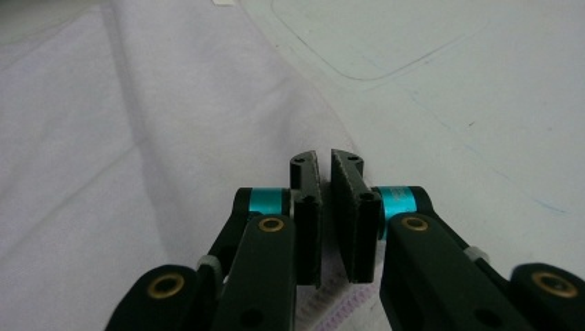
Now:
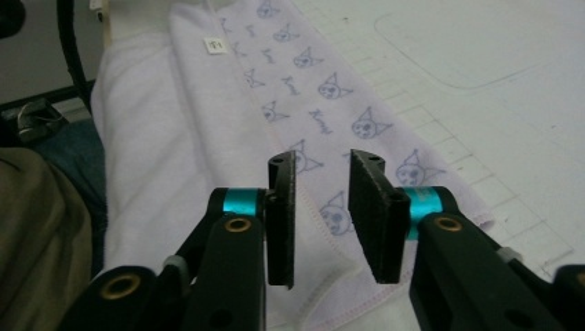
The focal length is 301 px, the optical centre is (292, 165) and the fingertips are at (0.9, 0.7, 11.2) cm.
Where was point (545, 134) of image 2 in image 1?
[460, 136]
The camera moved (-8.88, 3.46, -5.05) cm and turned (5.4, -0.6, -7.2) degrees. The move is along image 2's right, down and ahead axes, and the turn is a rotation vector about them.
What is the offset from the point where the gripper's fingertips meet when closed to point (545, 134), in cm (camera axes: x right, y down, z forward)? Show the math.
Same point in image 1: (460, 136)
Lens distortion: small
Without the rotation = (460, 136) rotated by (-5.4, 0.6, 7.2) degrees = (464, 186)
Parallax in x = 464 - 545 = -81 px
Pixels from centre = 464 - 292 = 172 px
Depth = (focal length · move right - pixels from centre · move ahead) / parallax = (301 · (-8.88) - 172 · (-5.05)) / (-81) = (-2672.88 - (-868.6)) / (-81) = -1804.28 / (-81) = 22.3 cm
Right of the camera ≈ 19.0 cm
Down from the camera ≈ -2.3 cm
From the fingertips = (right, down, depth) - fingertips = (19.0, -2.3, 22.3) - (0.9, 0.7, 11.2) = (18.1, -3.0, 11.1) cm
Between the fingers? no
